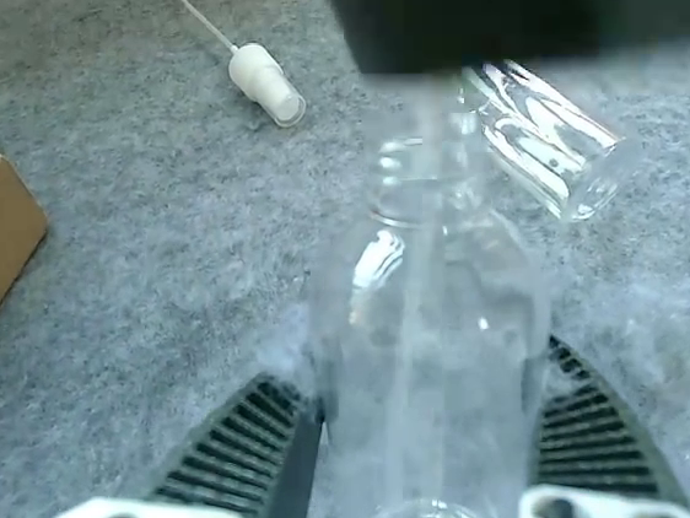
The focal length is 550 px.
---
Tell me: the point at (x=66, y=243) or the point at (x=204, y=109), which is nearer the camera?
the point at (x=66, y=243)
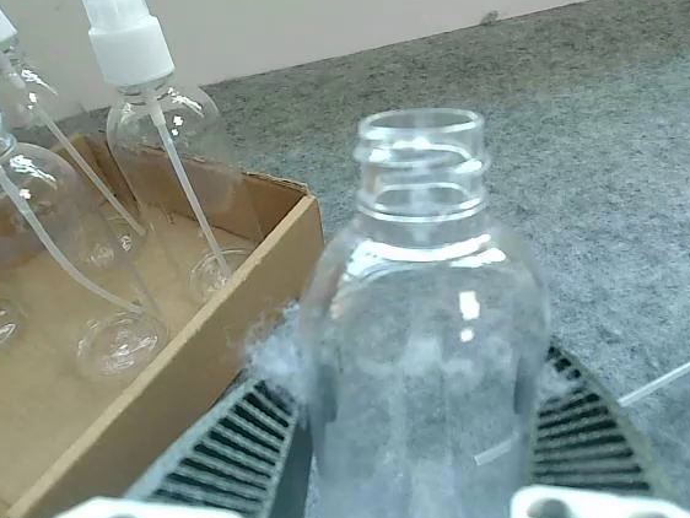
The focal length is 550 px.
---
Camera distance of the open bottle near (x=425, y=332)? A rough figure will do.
10 cm
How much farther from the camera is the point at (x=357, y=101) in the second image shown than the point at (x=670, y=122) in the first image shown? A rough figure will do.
10 cm
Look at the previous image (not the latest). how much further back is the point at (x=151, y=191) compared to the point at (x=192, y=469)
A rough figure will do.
16 cm
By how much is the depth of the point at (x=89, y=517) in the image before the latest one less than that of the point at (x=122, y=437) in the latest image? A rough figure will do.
9 cm
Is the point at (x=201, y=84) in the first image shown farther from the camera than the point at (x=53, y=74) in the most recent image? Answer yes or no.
no
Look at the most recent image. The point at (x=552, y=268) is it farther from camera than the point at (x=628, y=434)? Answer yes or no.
yes
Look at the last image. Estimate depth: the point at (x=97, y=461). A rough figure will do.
17 cm
